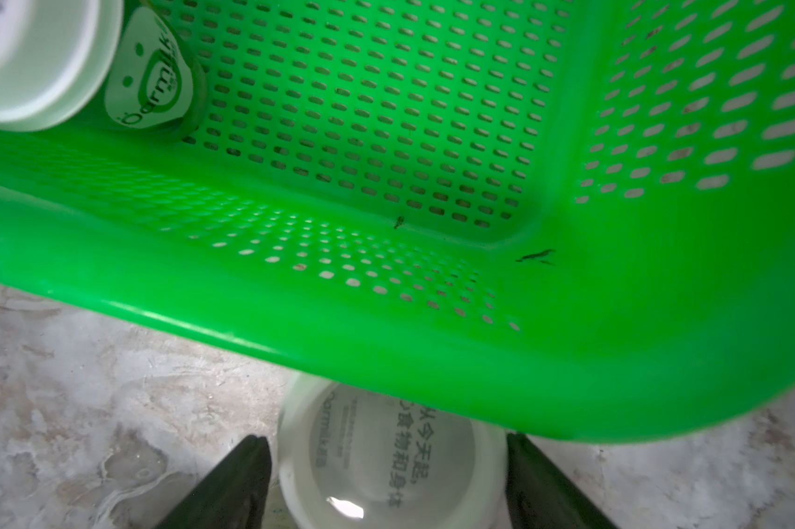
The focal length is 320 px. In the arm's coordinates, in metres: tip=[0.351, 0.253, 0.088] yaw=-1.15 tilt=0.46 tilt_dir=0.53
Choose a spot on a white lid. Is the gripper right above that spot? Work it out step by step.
White lid: pixel (394, 470)
Spot straight below the gripper: (387, 448)
Offset right in the picture ≈ 0.002 m
Offset up in the picture ≈ -0.005 m
Picture right, in the arm's axes = (cos(yaw), sin(yaw)) = (cos(-1.15), sin(-1.15)) = (0.408, -0.913)
Picture up, in the arm's axes = (-sin(yaw), cos(yaw)) = (0.913, 0.408)
Move = offset right * picture right + offset up * picture up = 0.002 * (0.408, -0.913) + (-0.005) * (0.913, 0.408) = (-0.004, -0.004) m
Target = tip + move = (0.351, 0.253) + (-0.004, -0.004) = (0.347, 0.249) m
Length of the move = sqrt((-0.004)^2 + (-0.004)^2) = 0.006 m
Lined up (within 0.02 m)? 0.006 < 0.02, so yes
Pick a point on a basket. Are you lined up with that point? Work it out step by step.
Basket: pixel (497, 207)
Spot straight below the gripper: (387, 448)
Offset right in the picture ≈ 0.050 m
Offset up in the picture ≈ 0.080 m
Picture right, in the arm's axes = (cos(yaw), sin(yaw)) = (cos(-1.15), sin(-1.15)) = (0.408, -0.913)
Picture up, in the arm's axes = (-sin(yaw), cos(yaw)) = (0.913, 0.408)
Move = offset right * picture right + offset up * picture up = 0.050 * (0.408, -0.913) + 0.080 * (0.913, 0.408) = (0.093, -0.013) m
Target = tip + move = (0.351, 0.253) + (0.093, -0.013) = (0.444, 0.240) m
Length of the move = sqrt(0.093^2 + (-0.013)^2) = 0.094 m
Lined up (within 0.02 m)? 0.094 >= 0.02, so no
